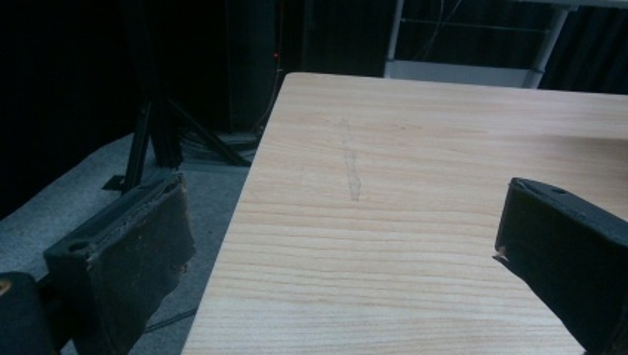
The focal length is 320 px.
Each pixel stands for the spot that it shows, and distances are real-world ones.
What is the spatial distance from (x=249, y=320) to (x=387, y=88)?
364 mm

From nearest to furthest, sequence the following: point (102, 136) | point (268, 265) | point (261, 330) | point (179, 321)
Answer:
point (261, 330)
point (268, 265)
point (179, 321)
point (102, 136)

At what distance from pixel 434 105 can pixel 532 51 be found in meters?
1.215

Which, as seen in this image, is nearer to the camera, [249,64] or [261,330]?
[261,330]

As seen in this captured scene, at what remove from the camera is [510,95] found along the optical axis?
0.437m

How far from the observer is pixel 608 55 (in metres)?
1.285

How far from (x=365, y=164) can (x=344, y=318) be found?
140 mm

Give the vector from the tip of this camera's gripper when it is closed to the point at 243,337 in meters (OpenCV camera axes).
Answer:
(-0.039, 0.060, 0.021)

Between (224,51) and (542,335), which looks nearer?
(542,335)

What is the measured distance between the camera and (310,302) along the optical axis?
0.152m

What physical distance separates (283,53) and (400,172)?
1087mm

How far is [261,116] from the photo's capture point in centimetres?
136.6

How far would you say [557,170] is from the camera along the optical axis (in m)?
0.270

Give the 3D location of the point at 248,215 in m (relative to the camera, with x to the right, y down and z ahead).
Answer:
(-0.041, 0.023, 0.201)

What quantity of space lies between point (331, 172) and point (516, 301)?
0.141 meters

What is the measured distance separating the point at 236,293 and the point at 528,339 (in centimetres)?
13.4

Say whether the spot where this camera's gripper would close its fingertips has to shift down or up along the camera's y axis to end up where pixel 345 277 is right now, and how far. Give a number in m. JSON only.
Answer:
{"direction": "down", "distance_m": 0.044}

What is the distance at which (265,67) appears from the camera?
4.137 ft

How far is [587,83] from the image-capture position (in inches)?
53.02

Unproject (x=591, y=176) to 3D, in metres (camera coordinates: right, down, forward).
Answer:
(0.230, -0.001, 0.265)

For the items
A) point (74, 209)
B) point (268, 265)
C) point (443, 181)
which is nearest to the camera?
point (268, 265)

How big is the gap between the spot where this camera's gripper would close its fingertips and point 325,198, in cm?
10.7

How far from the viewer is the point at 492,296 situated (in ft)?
0.526

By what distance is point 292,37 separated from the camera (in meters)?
1.203

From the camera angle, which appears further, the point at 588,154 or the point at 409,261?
the point at 588,154

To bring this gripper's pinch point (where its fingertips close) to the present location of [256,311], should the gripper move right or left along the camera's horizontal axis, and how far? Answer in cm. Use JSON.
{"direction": "left", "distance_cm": 3.6}

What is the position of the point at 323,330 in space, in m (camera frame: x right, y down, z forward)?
(0.004, 0.067, 0.140)
